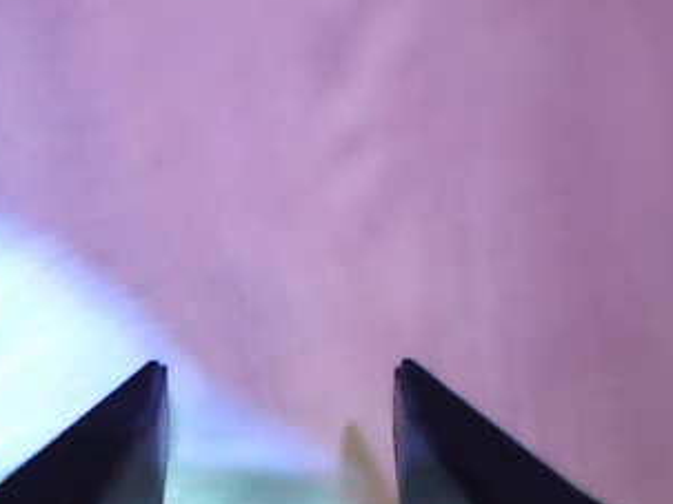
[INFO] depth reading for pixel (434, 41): 22 cm
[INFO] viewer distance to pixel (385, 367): 20 cm
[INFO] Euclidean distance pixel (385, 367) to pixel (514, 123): 6 cm
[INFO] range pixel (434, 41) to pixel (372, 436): 8 cm
